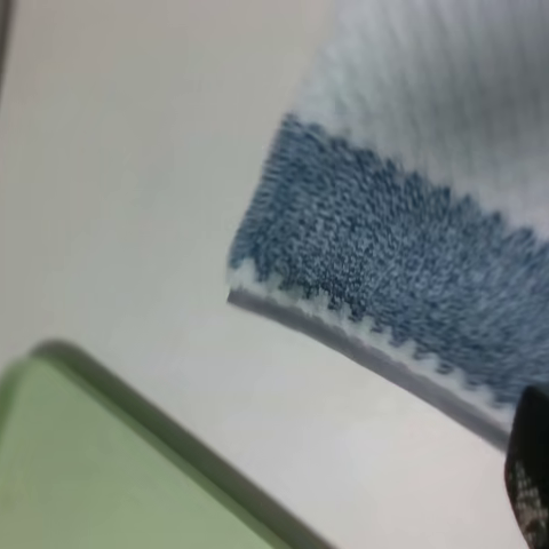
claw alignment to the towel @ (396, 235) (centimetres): 5.8 right, 0.6 up
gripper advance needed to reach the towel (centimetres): 9.7
